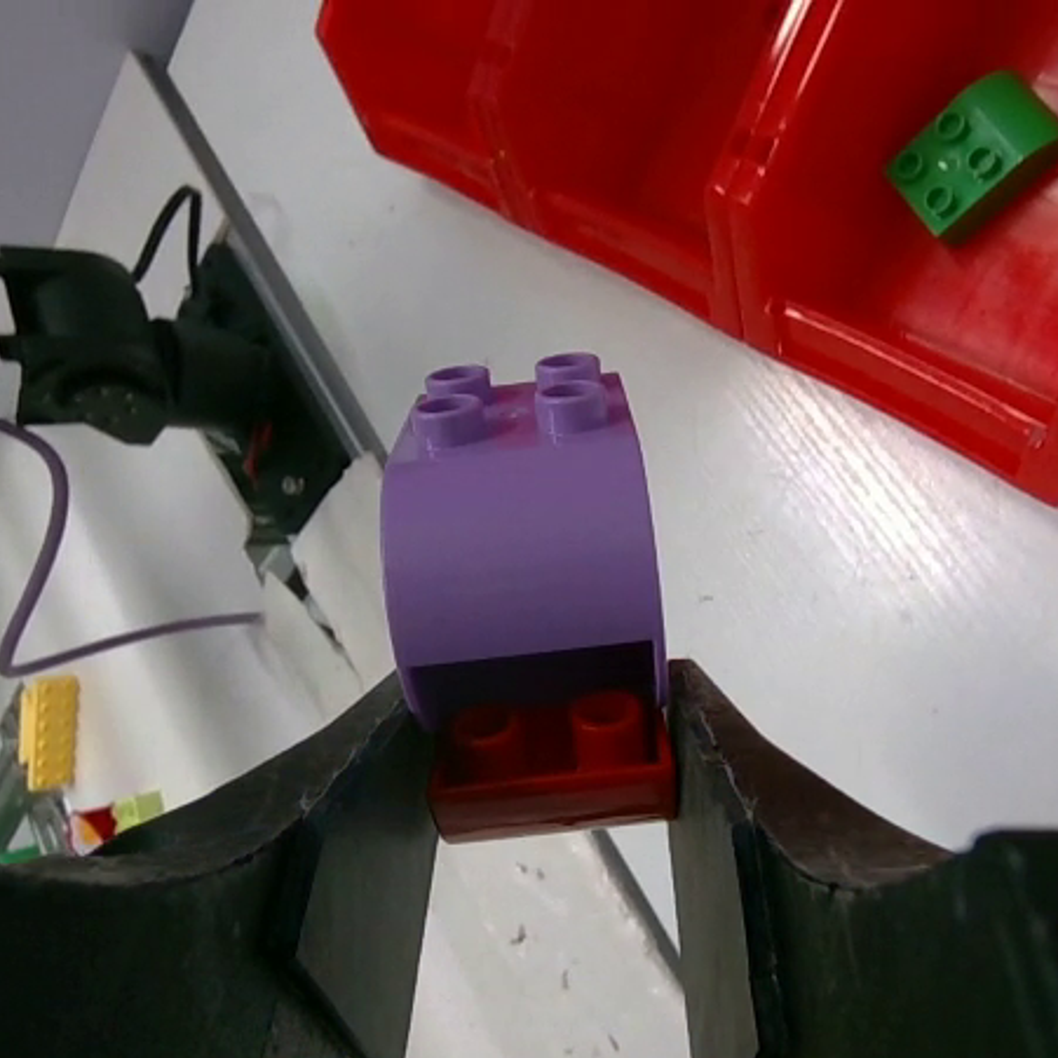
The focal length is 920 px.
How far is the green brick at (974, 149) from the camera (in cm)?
28.8
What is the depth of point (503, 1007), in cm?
45.8
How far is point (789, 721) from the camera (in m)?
0.352
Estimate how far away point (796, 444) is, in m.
0.347
